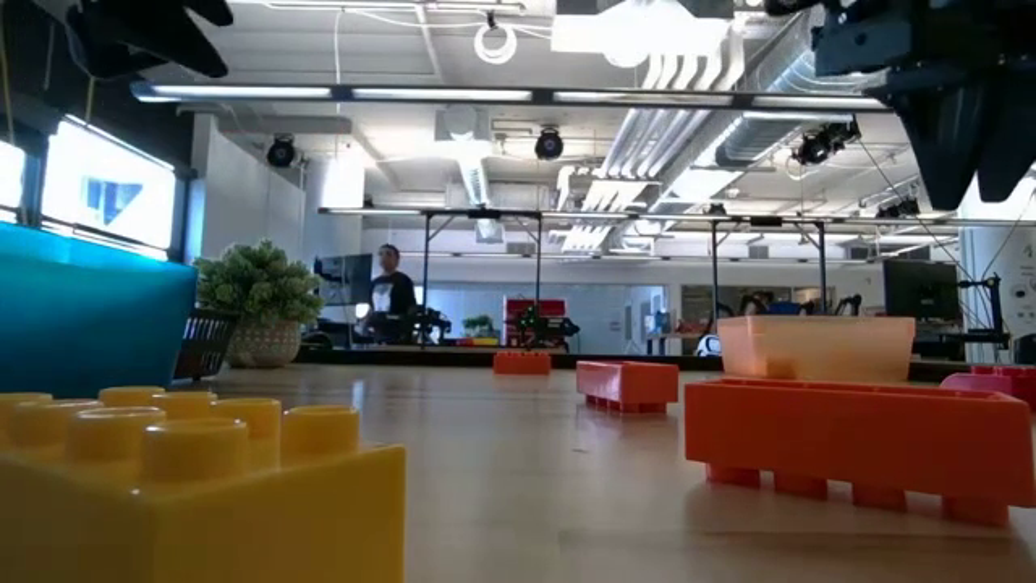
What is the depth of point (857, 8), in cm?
30.7
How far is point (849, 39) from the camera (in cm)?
25.7
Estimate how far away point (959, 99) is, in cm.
26.9
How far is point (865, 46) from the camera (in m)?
0.25
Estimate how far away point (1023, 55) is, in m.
0.29
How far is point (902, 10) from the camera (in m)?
0.23
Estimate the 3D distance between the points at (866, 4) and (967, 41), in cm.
8.9
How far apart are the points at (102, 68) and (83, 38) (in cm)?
2.2
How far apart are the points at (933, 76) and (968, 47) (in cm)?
2.6
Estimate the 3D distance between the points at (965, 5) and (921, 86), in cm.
3.9
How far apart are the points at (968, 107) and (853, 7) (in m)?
0.09
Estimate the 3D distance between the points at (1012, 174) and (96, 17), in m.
0.53
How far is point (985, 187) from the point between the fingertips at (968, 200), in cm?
1.9
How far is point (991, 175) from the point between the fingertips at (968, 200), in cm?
2.2
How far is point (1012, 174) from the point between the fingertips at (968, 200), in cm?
2.4
